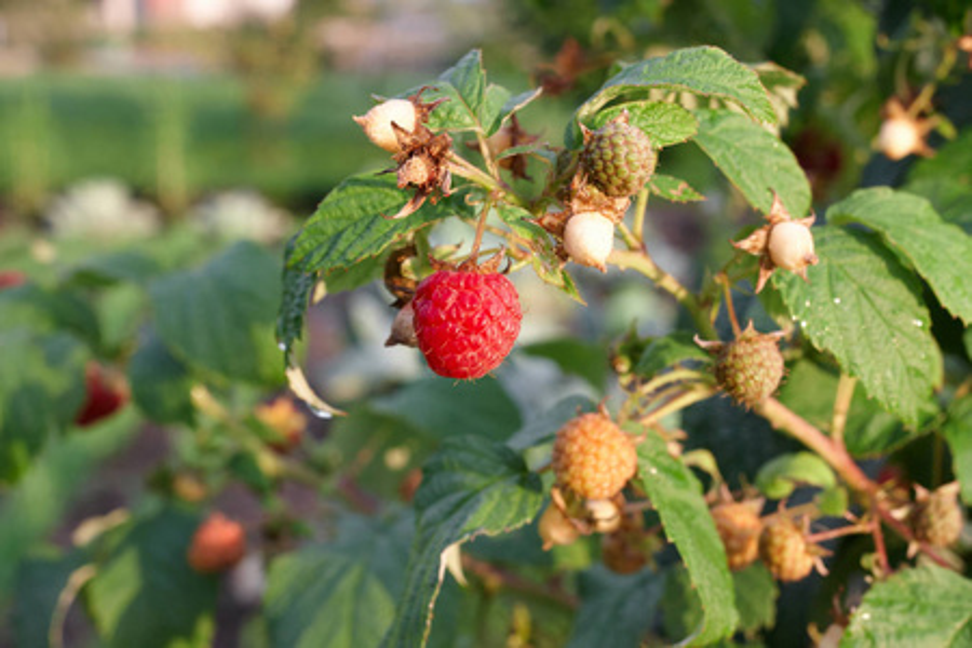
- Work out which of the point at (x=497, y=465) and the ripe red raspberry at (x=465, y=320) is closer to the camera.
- The ripe red raspberry at (x=465, y=320)
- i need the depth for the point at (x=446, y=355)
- About 27.0 centimeters
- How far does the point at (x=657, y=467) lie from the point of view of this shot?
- About 29.7 centimeters
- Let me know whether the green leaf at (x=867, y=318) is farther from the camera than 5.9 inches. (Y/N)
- Y
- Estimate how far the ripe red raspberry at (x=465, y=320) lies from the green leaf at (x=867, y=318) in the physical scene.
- About 8.9 centimeters
